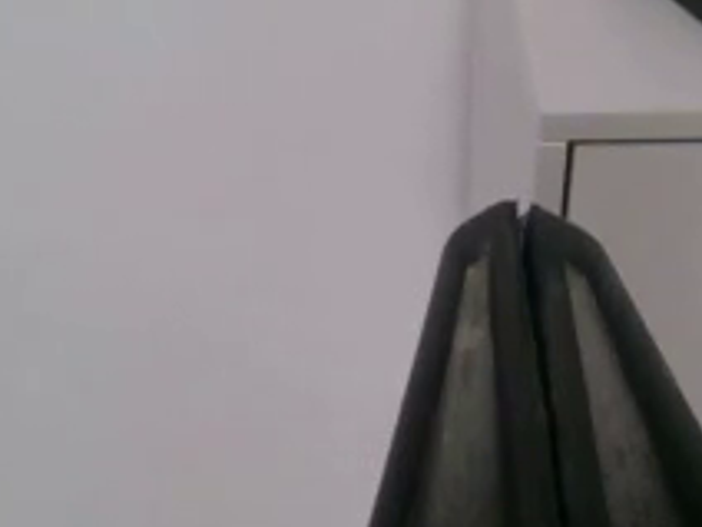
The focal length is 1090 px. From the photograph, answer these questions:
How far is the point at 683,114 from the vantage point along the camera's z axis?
24.9cm

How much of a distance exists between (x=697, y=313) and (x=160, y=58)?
30.3 centimetres

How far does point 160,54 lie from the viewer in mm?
504

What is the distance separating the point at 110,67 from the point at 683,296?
31.7 cm

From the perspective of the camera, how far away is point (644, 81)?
0.257 m

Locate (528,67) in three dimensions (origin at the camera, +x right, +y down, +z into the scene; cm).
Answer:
(4.4, -4.9, 26.6)

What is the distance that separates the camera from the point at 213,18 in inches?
19.45

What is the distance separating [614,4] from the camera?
291mm

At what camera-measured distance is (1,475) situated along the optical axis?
2.221ft

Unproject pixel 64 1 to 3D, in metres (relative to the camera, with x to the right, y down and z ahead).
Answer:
(-0.127, -0.116, 0.489)

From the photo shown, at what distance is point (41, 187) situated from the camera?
0.547m

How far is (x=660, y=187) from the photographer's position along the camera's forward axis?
0.260 metres

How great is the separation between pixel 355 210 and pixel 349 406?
0.141 meters

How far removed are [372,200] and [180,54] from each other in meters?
0.119

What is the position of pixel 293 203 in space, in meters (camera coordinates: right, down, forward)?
(-0.030, -0.030, 0.552)

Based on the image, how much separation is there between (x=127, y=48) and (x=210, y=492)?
306mm

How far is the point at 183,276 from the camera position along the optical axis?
22.85 inches
